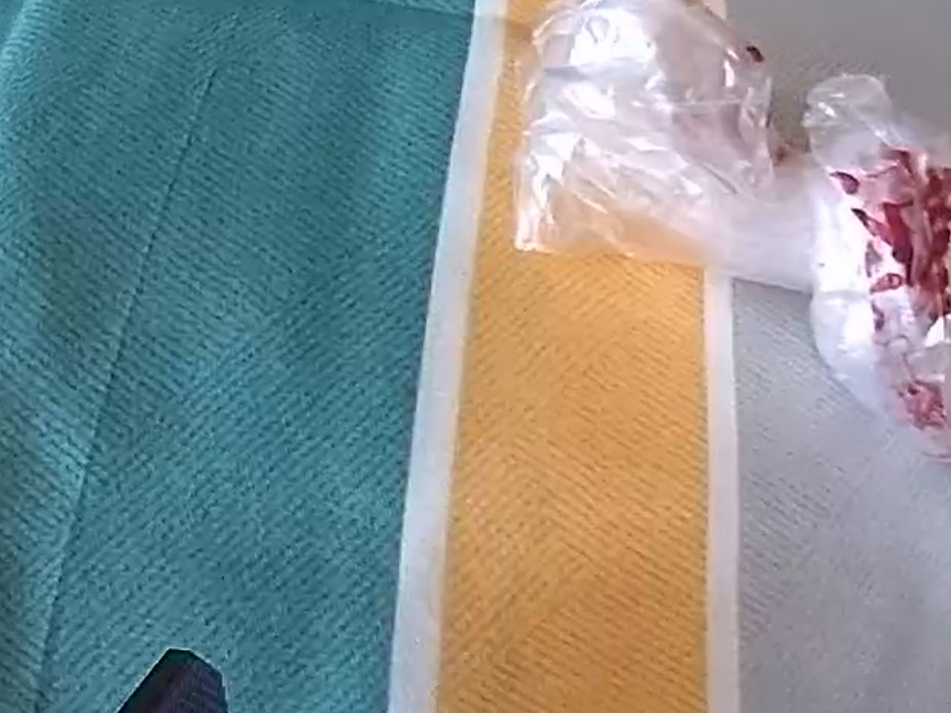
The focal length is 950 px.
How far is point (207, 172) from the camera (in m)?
0.160
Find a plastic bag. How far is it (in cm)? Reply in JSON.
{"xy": [643, 155], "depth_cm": 15.3}
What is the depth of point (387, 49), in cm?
18.1
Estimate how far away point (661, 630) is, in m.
0.154
